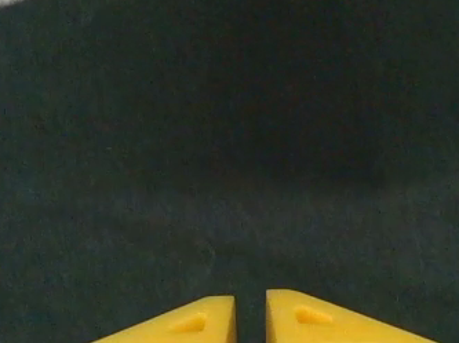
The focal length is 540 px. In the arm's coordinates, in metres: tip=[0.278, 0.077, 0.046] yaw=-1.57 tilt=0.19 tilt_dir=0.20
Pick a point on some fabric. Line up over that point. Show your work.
Fabric: pixel (246, 115)
Where the gripper would land: (255, 231)
Error right in the picture ≈ -0.001 m
Error up in the picture ≈ 0.029 m
Picture right, in the arm's axes = (cos(yaw), sin(yaw)) = (cos(-1.57), sin(-1.57)) = (0.001, -1.000)
Picture up, in the arm's axes = (-sin(yaw), cos(yaw)) = (1.000, 0.001)
Move = error right × picture right + error up × picture up = -0.001 × (0.001, -1.000) + 0.029 × (1.000, 0.001) = (0.029, 0.001) m
New position = tip + move = (0.278, 0.077) + (0.029, 0.001) = (0.307, 0.078) m
Distance to move = √(0.029² + 0.001²) = 0.029 m
Lined up before moving (within 0.02 m)? 0.029 ≥ 0.02, so no
